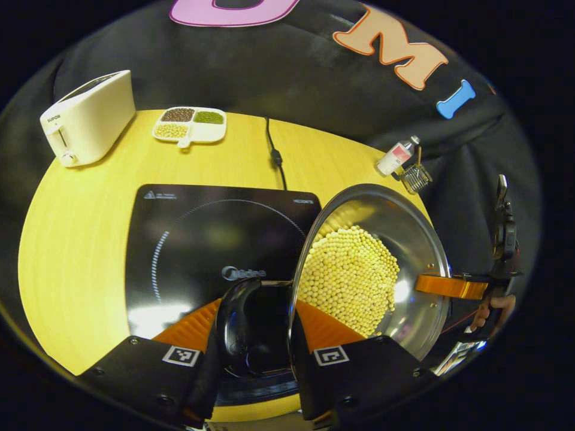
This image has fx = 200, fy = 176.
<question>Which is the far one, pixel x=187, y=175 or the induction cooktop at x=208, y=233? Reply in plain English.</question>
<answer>Checking pixel x=187, y=175 against the induction cooktop at x=208, y=233, the farther from the camera turns out to be pixel x=187, y=175.</answer>
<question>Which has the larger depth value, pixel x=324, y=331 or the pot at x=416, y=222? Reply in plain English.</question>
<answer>As for pixel x=324, y=331 and the pot at x=416, y=222, the farther away is the pot at x=416, y=222.</answer>
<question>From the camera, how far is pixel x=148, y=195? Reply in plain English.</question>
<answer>The estimated depth of pixel x=148, y=195 from the camera is 0.195 metres.</answer>
